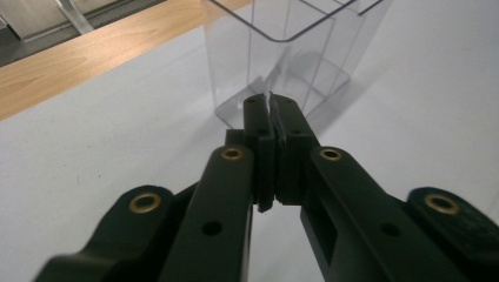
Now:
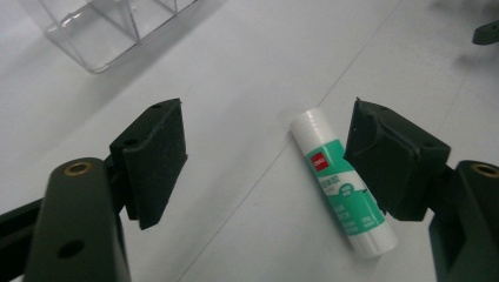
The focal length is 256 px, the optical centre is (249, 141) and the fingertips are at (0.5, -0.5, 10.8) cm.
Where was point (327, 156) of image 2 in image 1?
out of view
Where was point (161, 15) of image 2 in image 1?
[313, 99]
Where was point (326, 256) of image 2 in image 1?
out of view
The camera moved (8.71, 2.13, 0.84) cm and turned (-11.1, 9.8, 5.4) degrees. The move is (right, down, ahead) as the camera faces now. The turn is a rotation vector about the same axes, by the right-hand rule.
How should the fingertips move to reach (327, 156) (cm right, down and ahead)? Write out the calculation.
Match in image 1: out of view, so can't triangulate
Depth by eye ≈ 16.3 cm
Right of the camera = (x - centre x) * depth / focal length = (327 - 249) * 16.3 / 256 = 5.0 cm
Down from the camera = (y - centre y) * depth / focal length = (156 - 141) * 16.3 / 256 = 1.0 cm
Offset = (right, down, depth) - fingertips = (5.0, 1.0, 16.3) - (0.5, -0.5, 10.8) = (4.5, 1.5, 5.5) cm
Between the fingers? no
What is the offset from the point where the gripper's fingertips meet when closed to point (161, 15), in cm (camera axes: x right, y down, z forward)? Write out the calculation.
Match in image 1: (313, 99)
Lens distortion: small
Corrected for the turn = (313, 99) rotated by (11.1, -9.8, -5.4) degrees = (263, 44)
Disparity in x = 263 - 161 = 102 px
Pixels from centre = 263 - 249 = 14 px
Depth = (focal length * move right - pixels from centre * move ahead) / disparity = (256 * 8.71 - 14 * 0.84) / 102 = (2229.76 - 11.76) / 102 = 2218 / 102 = 21.7 cm
Right of the camera = (x - centre x) * depth / focal length = (161 - 249) * 21.7 / 256 = -7.5 cm
Down from the camera = (y - centre y) * depth / focal length = (15 - 141) * 21.7 / 256 = -10.7 cm
Offset = (right, down, depth) - fingertips = (-7.5, -10.7, 21.7) - (0.5, -0.5, 10.8) = (-8.0, -10.2, 10.9) cm
Between the fingers? no
